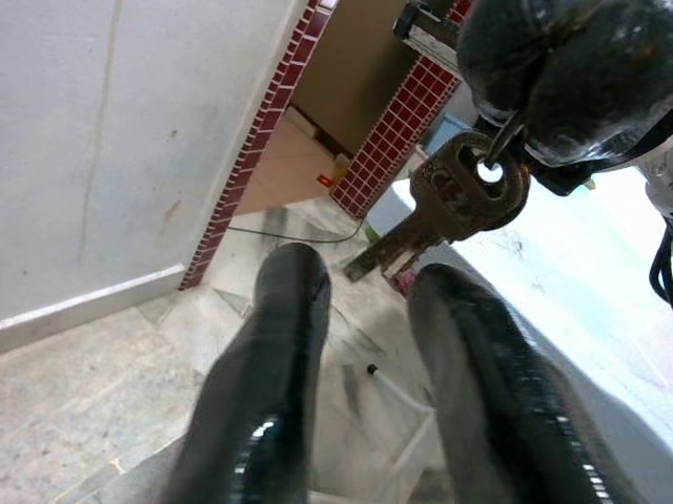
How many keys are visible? There is one key visible.
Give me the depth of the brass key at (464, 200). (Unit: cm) roughly 11.4 cm
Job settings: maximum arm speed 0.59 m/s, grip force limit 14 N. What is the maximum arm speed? The maximum arm speed is 0.59 m/s.
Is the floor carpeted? No, it's hard and smooth.
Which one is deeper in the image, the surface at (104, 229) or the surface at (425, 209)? the surface at (104, 229)
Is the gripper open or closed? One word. Open
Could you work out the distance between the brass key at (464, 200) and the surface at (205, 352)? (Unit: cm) roughly 101.6 cm
